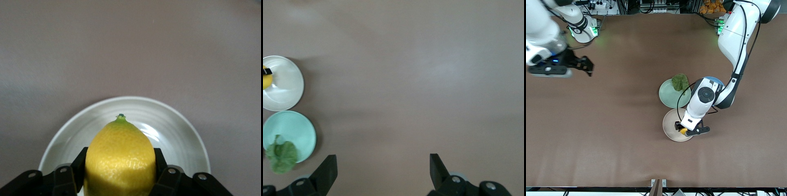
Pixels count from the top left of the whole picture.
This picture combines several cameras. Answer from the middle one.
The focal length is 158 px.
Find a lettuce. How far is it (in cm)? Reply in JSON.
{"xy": [282, 157], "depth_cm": 56.1}
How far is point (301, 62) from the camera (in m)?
0.568
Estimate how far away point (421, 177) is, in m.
0.592
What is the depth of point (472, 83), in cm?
55.4
